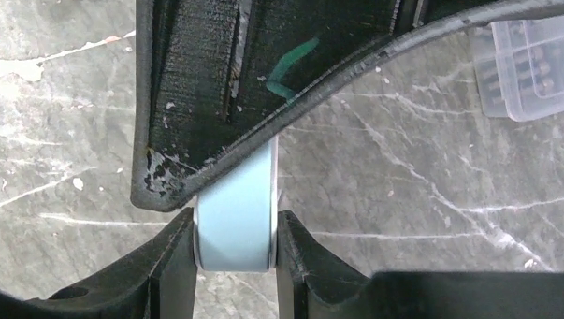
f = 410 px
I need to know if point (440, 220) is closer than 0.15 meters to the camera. no
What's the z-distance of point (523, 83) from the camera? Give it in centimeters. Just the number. 29.0
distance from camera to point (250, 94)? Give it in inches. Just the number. 4.1
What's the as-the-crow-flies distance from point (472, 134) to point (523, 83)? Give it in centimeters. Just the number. 5.2
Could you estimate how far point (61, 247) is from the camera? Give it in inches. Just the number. 10.4
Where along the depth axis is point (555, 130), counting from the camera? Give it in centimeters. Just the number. 34.4
